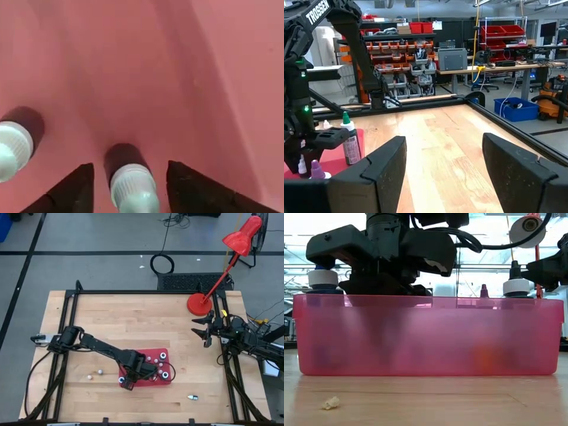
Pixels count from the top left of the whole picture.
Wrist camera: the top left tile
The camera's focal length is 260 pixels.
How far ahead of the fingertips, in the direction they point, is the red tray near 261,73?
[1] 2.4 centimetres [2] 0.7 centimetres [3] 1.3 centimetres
[1] 2.4 centimetres

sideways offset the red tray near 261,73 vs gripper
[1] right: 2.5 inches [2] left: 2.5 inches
[1] right: 2.5 inches

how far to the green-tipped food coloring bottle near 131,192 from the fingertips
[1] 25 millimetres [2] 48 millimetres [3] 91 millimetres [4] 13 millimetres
[1] 25 millimetres

